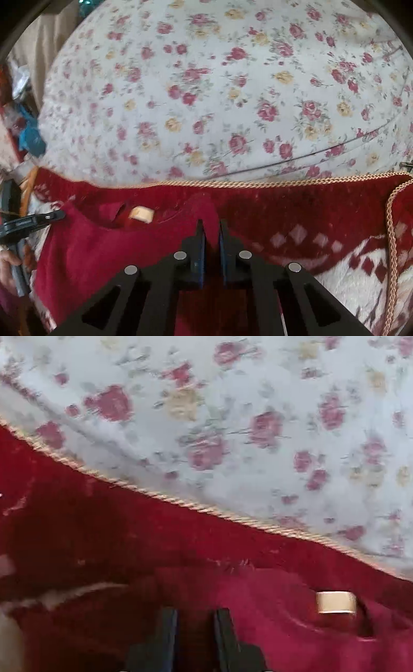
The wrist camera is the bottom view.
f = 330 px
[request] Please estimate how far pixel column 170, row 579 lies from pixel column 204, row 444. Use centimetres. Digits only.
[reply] 10.5
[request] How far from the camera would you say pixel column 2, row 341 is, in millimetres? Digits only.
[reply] 161
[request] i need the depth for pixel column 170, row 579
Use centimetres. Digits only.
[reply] 16.9
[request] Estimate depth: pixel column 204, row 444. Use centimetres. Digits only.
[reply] 23.1
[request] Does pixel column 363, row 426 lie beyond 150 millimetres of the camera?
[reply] Yes.
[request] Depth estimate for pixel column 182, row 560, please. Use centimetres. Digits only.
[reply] 21.3
